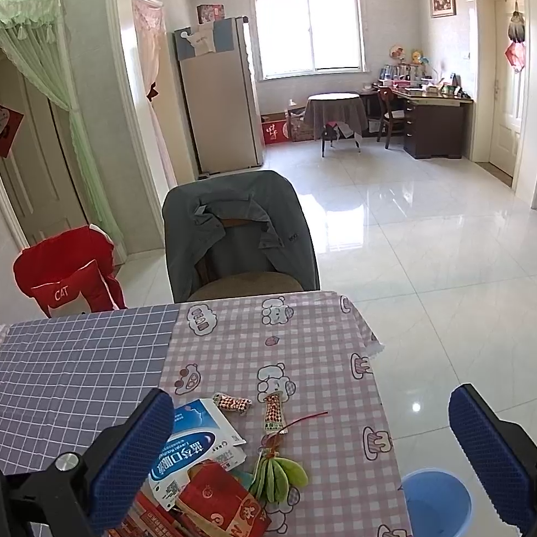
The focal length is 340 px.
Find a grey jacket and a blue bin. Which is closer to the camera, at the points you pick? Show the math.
Grey jacket: at (277, 243), depth ~ 122.8 cm
Blue bin: at (439, 501), depth ~ 83.8 cm
Compare the depths: 83.8 < 122.8
Answer: blue bin
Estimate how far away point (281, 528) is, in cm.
36.0
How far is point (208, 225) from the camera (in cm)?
118.3
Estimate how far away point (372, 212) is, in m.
2.54
